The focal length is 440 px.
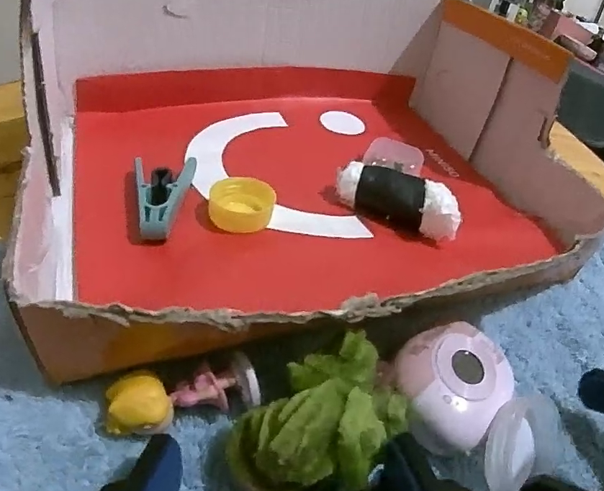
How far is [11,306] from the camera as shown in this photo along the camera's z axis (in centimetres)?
9.9

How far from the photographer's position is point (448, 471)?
0.439 feet

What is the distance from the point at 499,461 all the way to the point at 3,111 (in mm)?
384

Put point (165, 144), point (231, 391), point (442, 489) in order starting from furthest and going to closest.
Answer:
1. point (165, 144)
2. point (231, 391)
3. point (442, 489)

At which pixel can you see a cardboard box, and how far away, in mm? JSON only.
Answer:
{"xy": [209, 328], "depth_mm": 115}

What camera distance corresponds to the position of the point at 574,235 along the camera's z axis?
0.743 feet

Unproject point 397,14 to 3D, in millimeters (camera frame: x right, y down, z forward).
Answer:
(73, -180, 302)

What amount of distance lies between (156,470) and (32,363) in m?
0.079

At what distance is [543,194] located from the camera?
249 millimetres

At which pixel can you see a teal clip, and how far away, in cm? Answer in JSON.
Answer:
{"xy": [155, 199], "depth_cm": 19.8}

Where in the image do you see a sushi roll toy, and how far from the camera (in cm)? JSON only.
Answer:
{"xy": [400, 191], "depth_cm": 22.0}

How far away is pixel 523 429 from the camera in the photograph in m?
0.126

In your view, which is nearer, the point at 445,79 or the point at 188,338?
the point at 188,338

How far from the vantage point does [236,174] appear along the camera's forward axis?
236 millimetres

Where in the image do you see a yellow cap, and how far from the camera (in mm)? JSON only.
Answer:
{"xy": [242, 204], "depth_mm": 212}

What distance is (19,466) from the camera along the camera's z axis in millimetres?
105

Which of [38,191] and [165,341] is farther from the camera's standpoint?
[38,191]

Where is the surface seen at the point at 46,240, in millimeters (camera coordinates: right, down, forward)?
(-100, -6, 154)

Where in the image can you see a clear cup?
(394, 155)

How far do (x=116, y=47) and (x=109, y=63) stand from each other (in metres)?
0.012

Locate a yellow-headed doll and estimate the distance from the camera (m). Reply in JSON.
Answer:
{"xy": [137, 404], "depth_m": 0.117}

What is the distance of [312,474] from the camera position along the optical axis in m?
0.097

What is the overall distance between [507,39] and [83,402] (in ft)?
1.031
